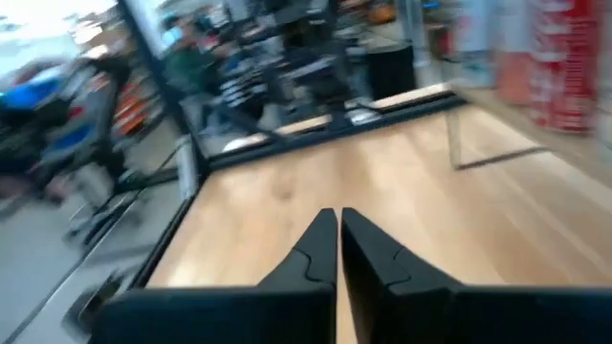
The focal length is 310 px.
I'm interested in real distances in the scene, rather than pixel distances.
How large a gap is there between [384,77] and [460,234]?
106.87 inches

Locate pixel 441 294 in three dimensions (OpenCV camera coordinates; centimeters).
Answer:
(1.8, 1.6, 4.0)

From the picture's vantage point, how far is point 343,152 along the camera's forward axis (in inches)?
26.66

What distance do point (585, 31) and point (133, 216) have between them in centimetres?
292.9

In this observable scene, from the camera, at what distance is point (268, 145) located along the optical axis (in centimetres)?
78.2

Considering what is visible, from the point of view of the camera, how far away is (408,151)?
0.594 meters

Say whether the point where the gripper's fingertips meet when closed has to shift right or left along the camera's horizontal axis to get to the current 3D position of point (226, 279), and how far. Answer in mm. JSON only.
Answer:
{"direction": "left", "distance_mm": 120}

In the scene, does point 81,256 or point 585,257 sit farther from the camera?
point 81,256

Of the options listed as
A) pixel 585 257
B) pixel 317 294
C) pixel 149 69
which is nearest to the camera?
pixel 317 294

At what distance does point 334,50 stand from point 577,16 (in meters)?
0.295

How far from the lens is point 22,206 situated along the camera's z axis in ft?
12.089

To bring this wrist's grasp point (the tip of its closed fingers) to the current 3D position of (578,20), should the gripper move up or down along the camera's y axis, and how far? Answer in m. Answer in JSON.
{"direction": "up", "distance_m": 0.118}

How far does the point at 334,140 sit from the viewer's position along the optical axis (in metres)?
0.746

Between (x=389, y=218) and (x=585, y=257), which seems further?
(x=389, y=218)

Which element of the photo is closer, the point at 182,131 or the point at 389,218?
the point at 389,218

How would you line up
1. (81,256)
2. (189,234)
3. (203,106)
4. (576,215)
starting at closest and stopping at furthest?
(576,215) < (189,234) < (203,106) < (81,256)

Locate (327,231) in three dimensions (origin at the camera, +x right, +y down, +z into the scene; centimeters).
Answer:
(0.6, 1.7, 8.6)

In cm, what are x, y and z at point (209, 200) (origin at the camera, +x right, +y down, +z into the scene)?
(-20.2, 6.2, 66.7)

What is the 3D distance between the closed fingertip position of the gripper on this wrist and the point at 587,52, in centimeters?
22.9

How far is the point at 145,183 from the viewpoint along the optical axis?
2.654 ft

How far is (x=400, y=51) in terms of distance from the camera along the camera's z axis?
2.725 metres

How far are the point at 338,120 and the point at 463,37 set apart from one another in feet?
1.249

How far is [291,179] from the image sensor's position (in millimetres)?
641

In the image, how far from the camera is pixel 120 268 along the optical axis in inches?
77.83

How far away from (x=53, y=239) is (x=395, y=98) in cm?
311.1

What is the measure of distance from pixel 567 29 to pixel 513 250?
0.229 meters

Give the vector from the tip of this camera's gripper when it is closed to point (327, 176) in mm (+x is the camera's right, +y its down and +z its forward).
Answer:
(34, -9, 495)
